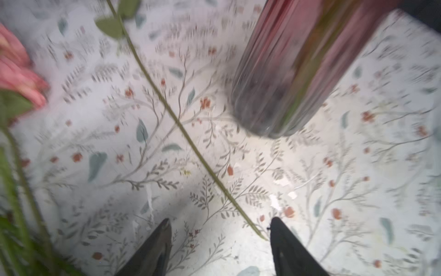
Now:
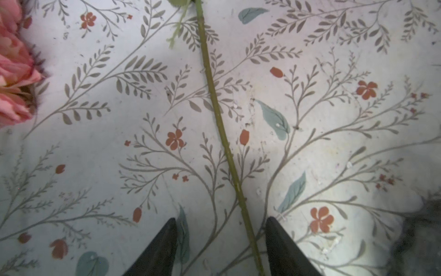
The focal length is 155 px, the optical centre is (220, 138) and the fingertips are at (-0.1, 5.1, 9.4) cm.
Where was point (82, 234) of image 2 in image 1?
[89, 146]
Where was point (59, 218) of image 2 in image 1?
[74, 144]
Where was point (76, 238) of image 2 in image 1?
[85, 150]
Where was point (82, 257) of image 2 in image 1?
[91, 156]
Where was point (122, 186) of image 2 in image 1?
[105, 119]
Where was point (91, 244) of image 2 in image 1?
[95, 149]
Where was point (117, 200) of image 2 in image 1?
[105, 125]
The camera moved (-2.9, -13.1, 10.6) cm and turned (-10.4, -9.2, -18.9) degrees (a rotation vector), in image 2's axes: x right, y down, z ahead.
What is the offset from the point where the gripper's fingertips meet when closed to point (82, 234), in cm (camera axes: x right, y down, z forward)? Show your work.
Match in image 1: (89, 146)
Lens distortion: small
Without the rotation = (89, 146) rotated by (10.4, 9.2, 18.9) degrees = (132, 83)
Shift in y = 83 − 234 = -151 px
Pixels from centre = 83 − 138 = -55 px
Depth = (focal length × move down − pixels from centre × move ahead) ÷ shift = (155 × (-13.1) − (-55) × 10.6) ÷ (-151) = (-2030.5 − (-583)) ÷ (-151) = -1447.5 ÷ (-151) = 9.6 cm
Right of the camera ≈ -8.6 cm
Down from the camera ≈ 5.6 cm
Offset = (right, down, depth) − fingertips = (-8.6, 5.6, 9.6) − (-0.1, 5.1, 9.4) = (-8.5, 0.5, 0.2) cm
Between the fingers? no
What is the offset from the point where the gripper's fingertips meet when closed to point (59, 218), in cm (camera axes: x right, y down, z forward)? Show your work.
Match in image 1: (74, 144)
Lens distortion: small
Without the rotation = (74, 144) rotated by (10.4, 9.2, 18.9) degrees = (120, 77)
Shift in y = 77 − 218 = -141 px
Pixels from centre = 77 − 138 = -61 px
Depth = (focal length × move down − pixels from centre × move ahead) ÷ shift = (155 × (-13.1) − (-61) × 10.6) ÷ (-141) = (-2030.5 − (-646.6)) ÷ (-141) = -1383.9 ÷ (-141) = 9.8 cm
Right of the camera ≈ -10.2 cm
Down from the camera ≈ 4.7 cm
Offset = (right, down, depth) − fingertips = (-10.2, 4.7, 9.8) − (-0.1, 5.1, 9.4) = (-10.1, -0.4, 0.4) cm
Between the fingers? no
